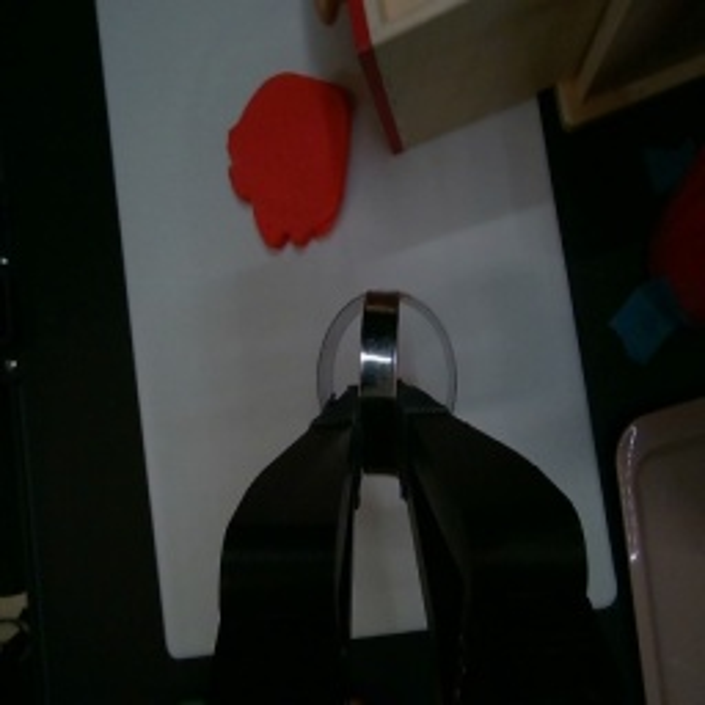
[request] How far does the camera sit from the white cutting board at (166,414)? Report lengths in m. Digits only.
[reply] 0.252
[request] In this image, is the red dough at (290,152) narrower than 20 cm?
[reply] Yes
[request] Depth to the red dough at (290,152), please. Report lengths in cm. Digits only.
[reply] 23.6
